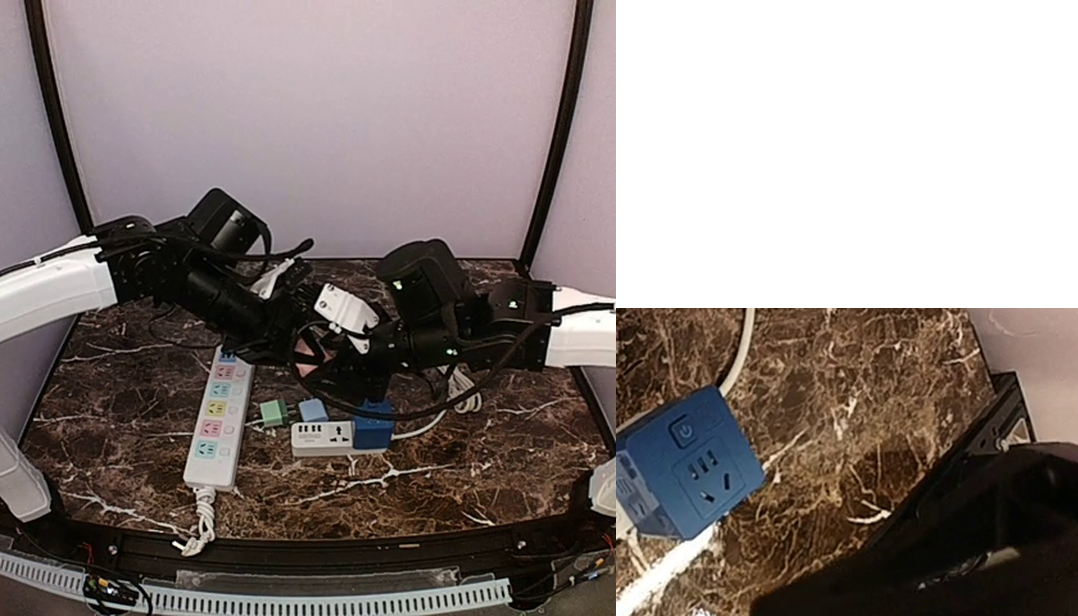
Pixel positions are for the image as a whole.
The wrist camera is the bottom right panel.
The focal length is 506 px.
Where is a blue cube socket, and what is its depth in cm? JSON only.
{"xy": [681, 478], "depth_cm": 23.5}
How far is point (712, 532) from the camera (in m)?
0.351
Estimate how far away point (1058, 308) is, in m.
0.560
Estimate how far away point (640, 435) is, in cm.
22.2
